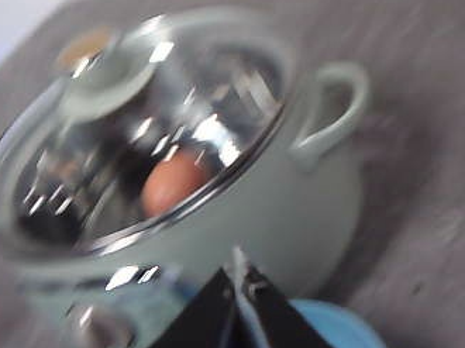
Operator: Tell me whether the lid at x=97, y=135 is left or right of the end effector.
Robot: Left, that's it.
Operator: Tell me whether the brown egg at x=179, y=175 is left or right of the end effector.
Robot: Left, that's it.
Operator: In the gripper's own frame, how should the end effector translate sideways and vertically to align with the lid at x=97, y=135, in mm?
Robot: You'd move 108 mm left and 87 mm down.
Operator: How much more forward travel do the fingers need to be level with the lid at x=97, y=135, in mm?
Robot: Something like 345 mm.
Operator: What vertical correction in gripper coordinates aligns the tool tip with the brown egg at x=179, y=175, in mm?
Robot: Go 97 mm down.
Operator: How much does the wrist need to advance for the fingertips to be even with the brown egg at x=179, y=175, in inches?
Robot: That'd be 11.4 in.
